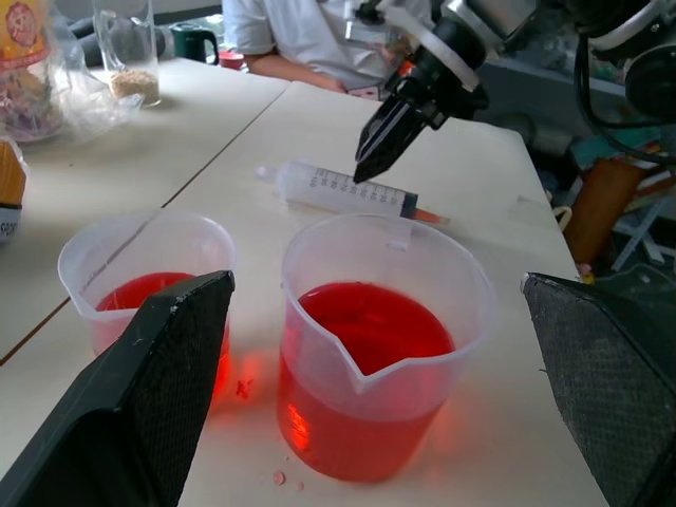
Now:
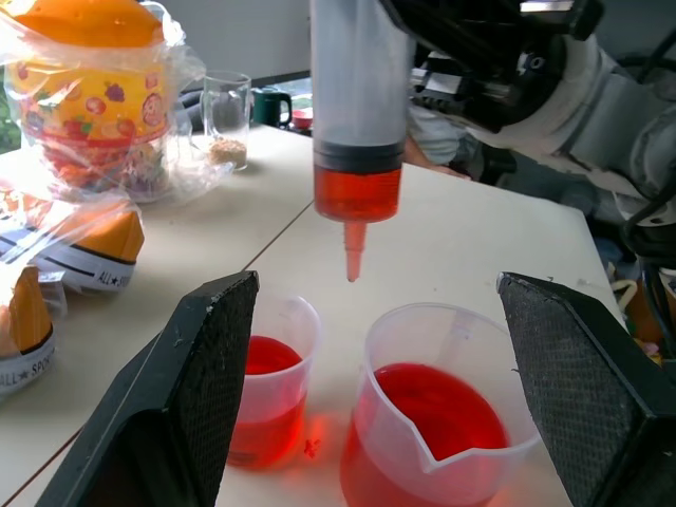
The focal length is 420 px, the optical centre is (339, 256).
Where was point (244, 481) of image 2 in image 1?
hidden
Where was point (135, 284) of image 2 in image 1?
[26, 232]
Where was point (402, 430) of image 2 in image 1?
[329, 350]
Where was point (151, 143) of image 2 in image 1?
[29, 69]
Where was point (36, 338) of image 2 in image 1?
out of view
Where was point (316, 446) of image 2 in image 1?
[249, 386]
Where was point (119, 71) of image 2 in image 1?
out of view
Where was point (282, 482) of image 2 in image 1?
[212, 428]
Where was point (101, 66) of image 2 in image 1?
out of view
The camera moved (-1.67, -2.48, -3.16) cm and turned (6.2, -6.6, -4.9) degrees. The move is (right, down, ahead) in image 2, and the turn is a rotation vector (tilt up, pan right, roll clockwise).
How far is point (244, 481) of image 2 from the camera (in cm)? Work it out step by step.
In image 1: hidden, so can't triangulate
Depth ≈ 24.6 cm
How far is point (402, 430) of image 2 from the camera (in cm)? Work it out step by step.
In image 1: (329, 350)
Lens distortion: small
With the camera's turn undone = (329, 350) rotated by (-6.2, 6.6, 4.9) degrees = (368, 400)
Disparity in x = 368 - 402 = -34 px
Pixels from centre = 368 - 339 = 29 px
Depth = (focal length * move right - pixels from centre * move ahead) / disparity = (420 * (-1.67) - 29 * (-3.16)) / (-34) = (-701.4 - (-91.64)) / (-34) = -609.76 / (-34) = 17.9 cm
